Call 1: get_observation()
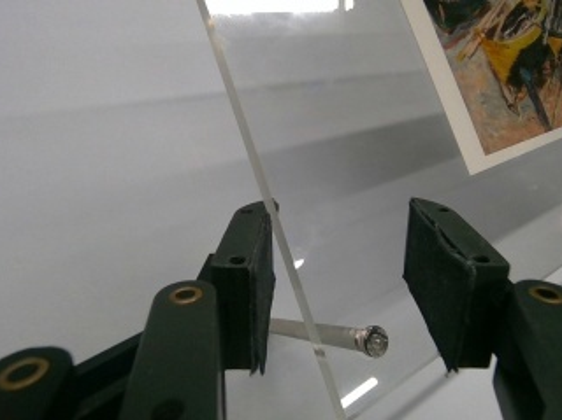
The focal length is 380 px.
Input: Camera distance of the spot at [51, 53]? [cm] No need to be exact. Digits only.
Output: 24
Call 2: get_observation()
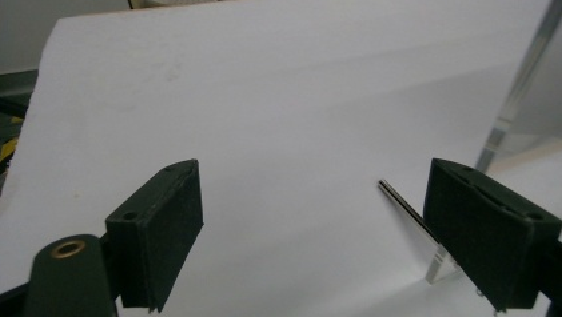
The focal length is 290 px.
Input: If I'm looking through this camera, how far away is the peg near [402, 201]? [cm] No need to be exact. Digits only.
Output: 19
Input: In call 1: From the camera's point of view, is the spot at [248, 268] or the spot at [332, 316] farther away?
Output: spot at [332, 316]
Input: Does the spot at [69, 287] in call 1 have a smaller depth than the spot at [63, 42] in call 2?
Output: Yes
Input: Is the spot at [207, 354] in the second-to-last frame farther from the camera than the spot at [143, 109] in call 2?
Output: No
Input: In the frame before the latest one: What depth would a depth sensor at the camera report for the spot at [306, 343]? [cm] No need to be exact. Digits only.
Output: 16
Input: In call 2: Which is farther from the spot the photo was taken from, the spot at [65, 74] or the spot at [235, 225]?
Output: spot at [65, 74]
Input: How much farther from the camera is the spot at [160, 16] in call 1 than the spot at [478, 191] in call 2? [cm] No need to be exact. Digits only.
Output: 22
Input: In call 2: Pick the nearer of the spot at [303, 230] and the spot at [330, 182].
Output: spot at [303, 230]
